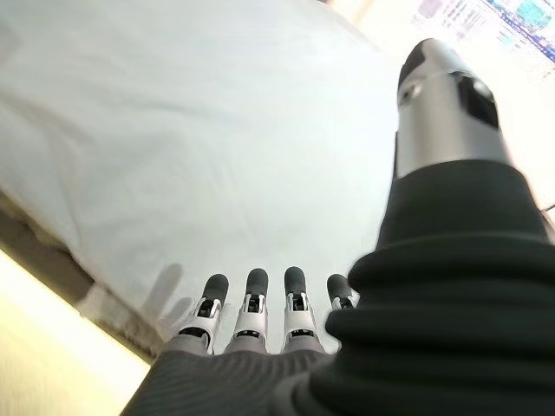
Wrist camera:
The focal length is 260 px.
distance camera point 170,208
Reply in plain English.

9.5 in.

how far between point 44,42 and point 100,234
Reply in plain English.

That's roughly 7.5 in.

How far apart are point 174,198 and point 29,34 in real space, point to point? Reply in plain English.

Around 8.2 in, point to point.

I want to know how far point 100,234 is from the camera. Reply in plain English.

It's 9.3 in away.

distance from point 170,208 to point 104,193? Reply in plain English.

Around 2.3 in, point to point.

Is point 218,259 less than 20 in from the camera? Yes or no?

Yes

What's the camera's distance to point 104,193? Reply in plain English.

Depth: 9.3 in.

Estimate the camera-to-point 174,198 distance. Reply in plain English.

Depth: 9.6 in.

